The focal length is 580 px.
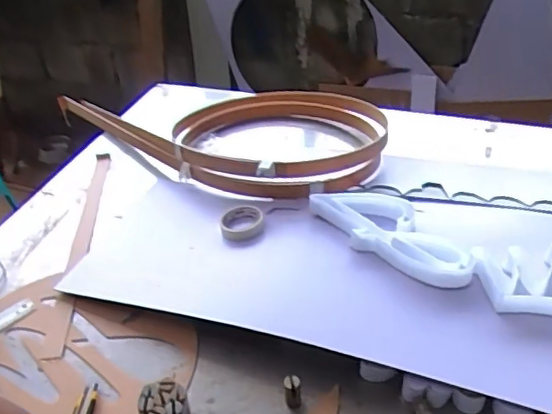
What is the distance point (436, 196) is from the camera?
4.038 ft

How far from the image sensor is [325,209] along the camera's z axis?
114.2cm

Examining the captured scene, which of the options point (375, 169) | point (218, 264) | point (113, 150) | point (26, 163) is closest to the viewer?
point (218, 264)

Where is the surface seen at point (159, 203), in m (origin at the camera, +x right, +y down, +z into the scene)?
(-0.259, -0.008, 1.281)

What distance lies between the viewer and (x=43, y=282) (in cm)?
112.3

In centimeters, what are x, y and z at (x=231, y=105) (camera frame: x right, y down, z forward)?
(-12.0, -27.4, 155.1)

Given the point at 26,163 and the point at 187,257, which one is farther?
the point at 26,163

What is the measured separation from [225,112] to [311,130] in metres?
0.232

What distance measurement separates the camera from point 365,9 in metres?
2.018

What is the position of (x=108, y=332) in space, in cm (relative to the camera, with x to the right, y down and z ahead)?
(-30.2, 22.7, 103.9)

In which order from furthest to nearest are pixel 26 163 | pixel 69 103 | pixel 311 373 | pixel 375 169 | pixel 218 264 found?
pixel 26 163 → pixel 69 103 → pixel 375 169 → pixel 218 264 → pixel 311 373

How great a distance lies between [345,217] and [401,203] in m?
0.119

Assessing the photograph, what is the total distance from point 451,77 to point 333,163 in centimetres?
106.5

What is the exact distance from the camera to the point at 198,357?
994mm

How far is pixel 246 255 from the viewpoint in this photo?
44.35 inches

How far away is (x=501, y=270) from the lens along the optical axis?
0.991 meters

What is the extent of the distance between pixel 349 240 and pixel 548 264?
1.159ft

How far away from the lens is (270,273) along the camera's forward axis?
42.74 inches

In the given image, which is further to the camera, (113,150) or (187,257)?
(113,150)

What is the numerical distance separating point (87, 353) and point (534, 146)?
116.9 cm

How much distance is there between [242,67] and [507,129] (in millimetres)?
1337

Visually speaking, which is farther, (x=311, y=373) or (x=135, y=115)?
(x=135, y=115)

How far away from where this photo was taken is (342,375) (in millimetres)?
929
